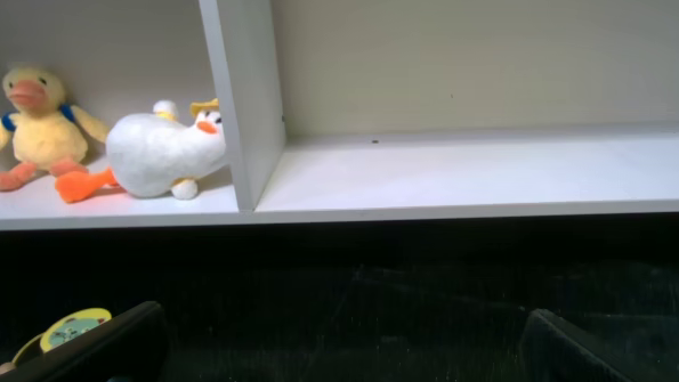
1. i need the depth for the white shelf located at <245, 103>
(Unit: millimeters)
316 mm.
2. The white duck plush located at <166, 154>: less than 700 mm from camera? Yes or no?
Yes.
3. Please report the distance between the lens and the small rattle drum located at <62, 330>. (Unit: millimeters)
304 mm.
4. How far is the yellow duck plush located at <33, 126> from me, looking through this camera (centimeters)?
38.8 cm.
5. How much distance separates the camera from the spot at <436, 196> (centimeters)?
32.3 cm.
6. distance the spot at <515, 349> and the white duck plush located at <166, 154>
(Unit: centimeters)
33.1 cm.
